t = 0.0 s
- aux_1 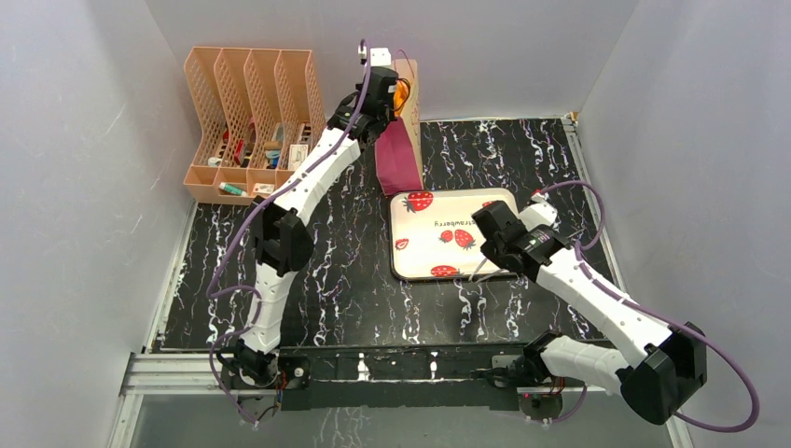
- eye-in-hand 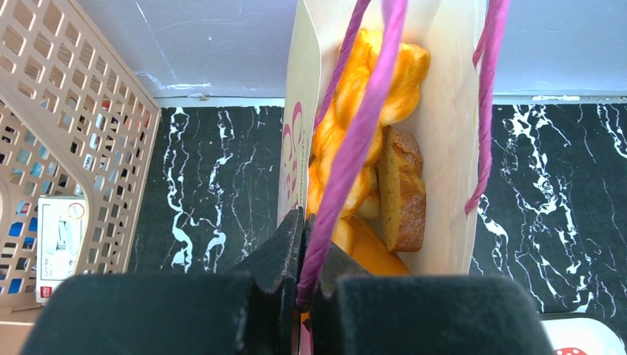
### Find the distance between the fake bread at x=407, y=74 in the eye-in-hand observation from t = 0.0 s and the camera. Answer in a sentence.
The fake bread at x=407, y=74 in the eye-in-hand observation from t = 0.0 s has a depth from the camera of 0.192 metres.

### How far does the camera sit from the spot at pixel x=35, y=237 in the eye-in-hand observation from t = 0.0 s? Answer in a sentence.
Along the camera's viewing axis, the spot at pixel x=35, y=237 in the eye-in-hand observation from t = 0.0 s is 0.331 metres out.

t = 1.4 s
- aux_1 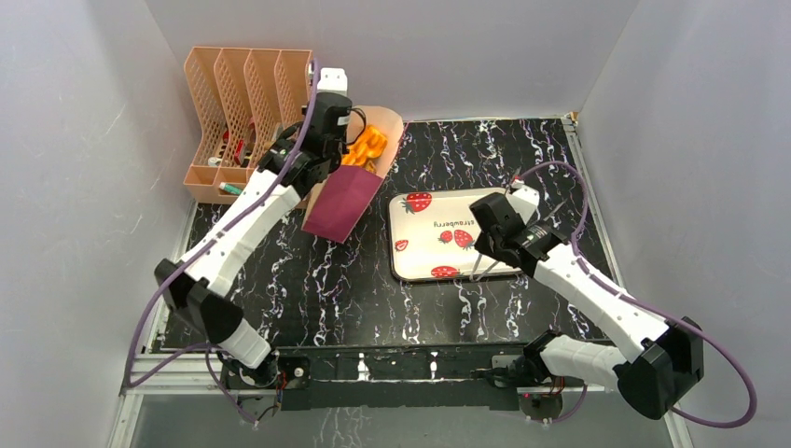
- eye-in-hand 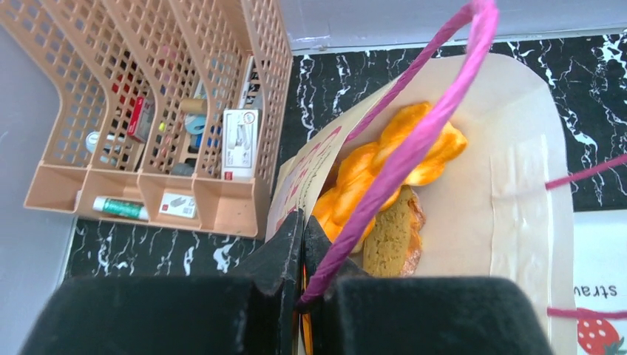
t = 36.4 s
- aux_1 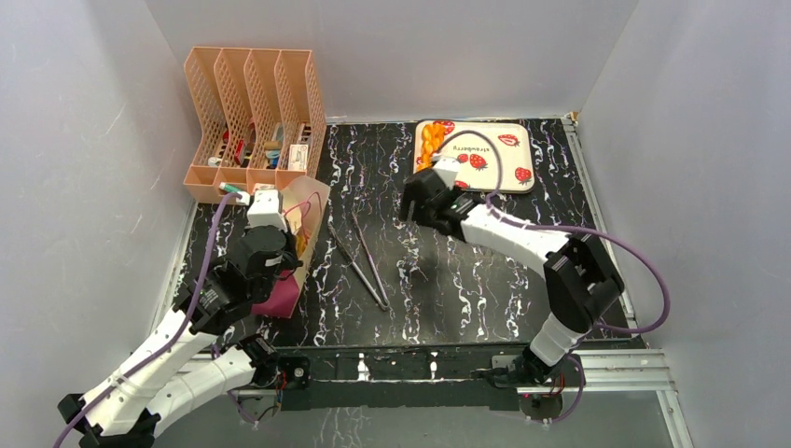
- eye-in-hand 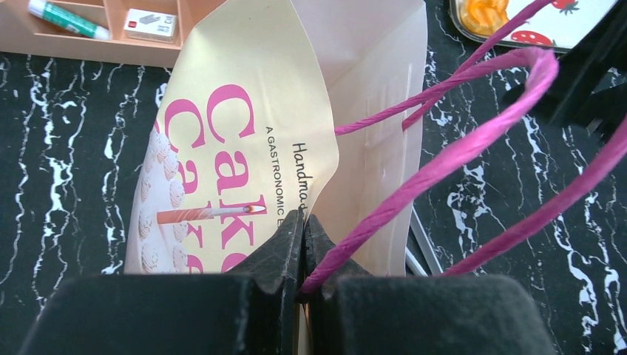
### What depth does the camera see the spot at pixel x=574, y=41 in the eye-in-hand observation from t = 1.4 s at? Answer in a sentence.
The distance between the lens and the spot at pixel x=574, y=41 in the eye-in-hand observation from t = 1.4 s is 0.495 metres.

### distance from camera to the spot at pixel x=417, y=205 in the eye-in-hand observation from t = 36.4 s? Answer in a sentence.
The distance between the lens and the spot at pixel x=417, y=205 in the eye-in-hand observation from t = 36.4 s is 0.399 metres.

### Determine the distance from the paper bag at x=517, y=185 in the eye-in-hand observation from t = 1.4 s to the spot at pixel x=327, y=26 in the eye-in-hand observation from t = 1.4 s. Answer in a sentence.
The actual distance between the paper bag at x=517, y=185 in the eye-in-hand observation from t = 1.4 s and the spot at pixel x=327, y=26 in the eye-in-hand observation from t = 1.4 s is close to 0.423 metres.

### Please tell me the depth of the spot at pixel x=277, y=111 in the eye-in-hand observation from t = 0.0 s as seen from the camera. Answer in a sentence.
The camera is separated from the spot at pixel x=277, y=111 in the eye-in-hand observation from t = 0.0 s by 0.432 metres.

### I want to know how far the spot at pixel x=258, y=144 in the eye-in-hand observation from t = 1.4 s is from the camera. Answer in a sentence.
The spot at pixel x=258, y=144 in the eye-in-hand observation from t = 1.4 s is at a depth of 0.417 metres.

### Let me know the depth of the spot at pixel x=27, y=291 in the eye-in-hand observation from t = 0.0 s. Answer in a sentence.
The camera is separated from the spot at pixel x=27, y=291 in the eye-in-hand observation from t = 0.0 s by 0.325 metres.

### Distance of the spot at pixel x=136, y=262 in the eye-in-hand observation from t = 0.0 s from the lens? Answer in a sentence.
In camera coordinates, the spot at pixel x=136, y=262 in the eye-in-hand observation from t = 0.0 s has a depth of 0.372 metres.

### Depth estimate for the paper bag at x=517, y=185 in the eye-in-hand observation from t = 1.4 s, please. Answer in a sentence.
The paper bag at x=517, y=185 in the eye-in-hand observation from t = 1.4 s appears at a camera distance of 0.219 metres.

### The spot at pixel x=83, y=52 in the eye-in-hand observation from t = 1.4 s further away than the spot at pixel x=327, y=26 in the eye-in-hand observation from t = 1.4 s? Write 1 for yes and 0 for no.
0

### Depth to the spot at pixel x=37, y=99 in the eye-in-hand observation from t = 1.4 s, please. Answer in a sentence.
The z-distance from the camera to the spot at pixel x=37, y=99 in the eye-in-hand observation from t = 1.4 s is 0.493 metres.

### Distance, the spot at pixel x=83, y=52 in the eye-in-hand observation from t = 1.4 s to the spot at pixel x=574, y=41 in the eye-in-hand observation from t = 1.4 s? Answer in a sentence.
Taking depth into account, the spot at pixel x=83, y=52 in the eye-in-hand observation from t = 1.4 s and the spot at pixel x=574, y=41 in the eye-in-hand observation from t = 1.4 s are 0.719 metres apart.

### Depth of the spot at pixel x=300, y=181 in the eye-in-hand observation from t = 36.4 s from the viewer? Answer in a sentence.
The spot at pixel x=300, y=181 in the eye-in-hand observation from t = 36.4 s sits 0.149 metres from the camera.

